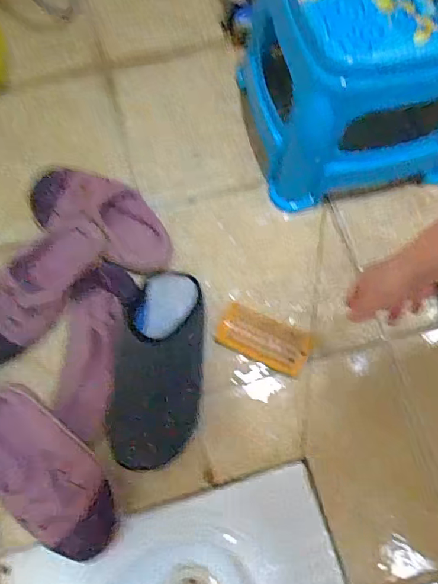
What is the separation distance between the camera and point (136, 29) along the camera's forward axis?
885 millimetres

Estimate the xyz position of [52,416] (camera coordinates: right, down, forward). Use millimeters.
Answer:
(-217, 161, 608)

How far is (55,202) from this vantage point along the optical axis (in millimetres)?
682

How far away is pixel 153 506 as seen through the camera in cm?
61.0

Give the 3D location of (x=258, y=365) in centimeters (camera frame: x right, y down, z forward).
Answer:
(5.7, 10.6, 66.9)

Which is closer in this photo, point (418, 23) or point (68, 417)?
point (418, 23)

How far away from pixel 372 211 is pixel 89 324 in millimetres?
466

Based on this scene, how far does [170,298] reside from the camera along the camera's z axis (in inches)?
25.85

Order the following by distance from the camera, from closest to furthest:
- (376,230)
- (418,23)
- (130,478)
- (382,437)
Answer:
(418,23)
(130,478)
(382,437)
(376,230)

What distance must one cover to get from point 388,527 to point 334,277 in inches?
13.76

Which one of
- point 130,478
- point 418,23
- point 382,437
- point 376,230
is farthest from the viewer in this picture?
point 376,230

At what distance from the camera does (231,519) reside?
0.625 m

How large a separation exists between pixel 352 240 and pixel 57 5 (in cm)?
68.0

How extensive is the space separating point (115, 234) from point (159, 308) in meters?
0.133

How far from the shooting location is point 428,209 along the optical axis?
2.408 feet

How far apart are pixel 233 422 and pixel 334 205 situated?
1.210ft

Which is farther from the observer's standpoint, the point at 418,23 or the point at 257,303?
the point at 257,303

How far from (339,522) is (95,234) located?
519 millimetres

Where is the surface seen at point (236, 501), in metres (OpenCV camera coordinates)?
(0.023, 0.280, 0.626)

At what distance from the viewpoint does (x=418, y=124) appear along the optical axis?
626 mm

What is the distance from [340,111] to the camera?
59.4 centimetres

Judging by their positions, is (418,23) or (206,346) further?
(206,346)

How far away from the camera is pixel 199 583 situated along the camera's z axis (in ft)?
2.323
